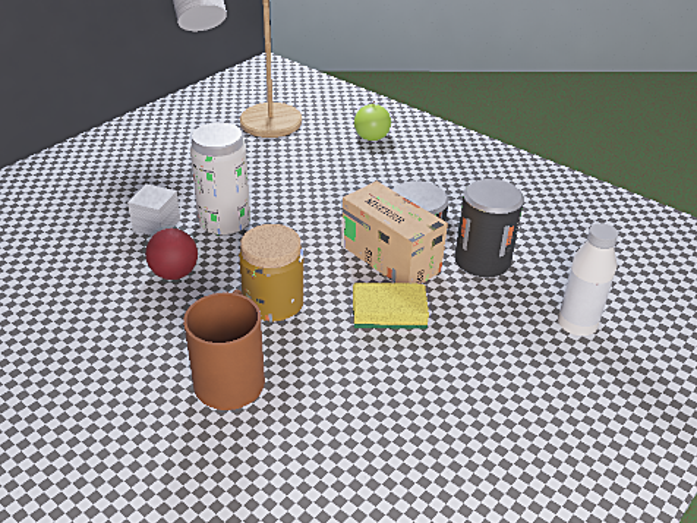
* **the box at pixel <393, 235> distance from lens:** 959 mm.
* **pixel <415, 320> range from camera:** 924 mm.
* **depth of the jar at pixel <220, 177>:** 1006 mm.
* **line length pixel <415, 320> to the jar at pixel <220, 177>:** 316 mm.
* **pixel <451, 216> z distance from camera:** 1119 mm.
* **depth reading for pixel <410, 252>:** 947 mm.
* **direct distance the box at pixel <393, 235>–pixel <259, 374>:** 252 mm.
